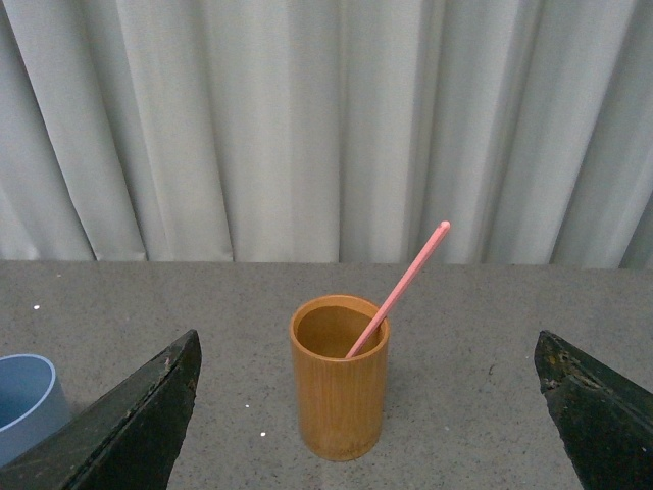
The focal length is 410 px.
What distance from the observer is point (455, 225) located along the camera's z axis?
2.140 feet

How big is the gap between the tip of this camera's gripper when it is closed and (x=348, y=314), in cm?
27.1

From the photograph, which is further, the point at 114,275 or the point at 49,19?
the point at 114,275

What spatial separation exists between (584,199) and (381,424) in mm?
515

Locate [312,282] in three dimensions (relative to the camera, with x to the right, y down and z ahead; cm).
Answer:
(-2.1, 4.8, 60.3)

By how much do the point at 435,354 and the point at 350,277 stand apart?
184mm

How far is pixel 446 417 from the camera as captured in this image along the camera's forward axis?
40.5 cm

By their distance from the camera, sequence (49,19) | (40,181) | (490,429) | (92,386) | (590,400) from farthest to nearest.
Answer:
(40,181), (49,19), (92,386), (490,429), (590,400)

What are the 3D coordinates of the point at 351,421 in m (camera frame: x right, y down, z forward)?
(0.020, 0.142, 0.337)

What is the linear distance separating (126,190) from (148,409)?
603 millimetres

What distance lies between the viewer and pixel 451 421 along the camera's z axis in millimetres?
400

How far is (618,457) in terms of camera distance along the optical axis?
0.07 metres

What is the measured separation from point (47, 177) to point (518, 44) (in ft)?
2.19

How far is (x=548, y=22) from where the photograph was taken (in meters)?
0.52

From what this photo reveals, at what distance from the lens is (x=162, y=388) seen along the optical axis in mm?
79

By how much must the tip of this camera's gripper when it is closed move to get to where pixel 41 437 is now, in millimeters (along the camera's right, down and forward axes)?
(-223, 119, 203)

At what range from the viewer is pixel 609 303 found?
561mm

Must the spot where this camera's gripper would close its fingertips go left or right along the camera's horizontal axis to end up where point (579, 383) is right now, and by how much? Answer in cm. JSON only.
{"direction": "right", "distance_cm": 4.4}

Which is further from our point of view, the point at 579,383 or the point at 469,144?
the point at 469,144

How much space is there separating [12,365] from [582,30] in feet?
2.37

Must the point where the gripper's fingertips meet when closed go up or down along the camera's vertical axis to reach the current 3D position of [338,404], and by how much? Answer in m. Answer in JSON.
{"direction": "down", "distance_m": 0.102}

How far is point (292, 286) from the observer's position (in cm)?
59.5

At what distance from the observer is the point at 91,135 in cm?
53.9

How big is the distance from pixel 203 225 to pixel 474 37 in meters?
0.46

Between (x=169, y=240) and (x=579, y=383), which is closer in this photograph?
(x=579, y=383)

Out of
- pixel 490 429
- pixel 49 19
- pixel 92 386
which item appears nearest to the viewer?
pixel 490 429

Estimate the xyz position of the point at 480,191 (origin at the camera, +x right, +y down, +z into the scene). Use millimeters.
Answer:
(230, -88, 609)
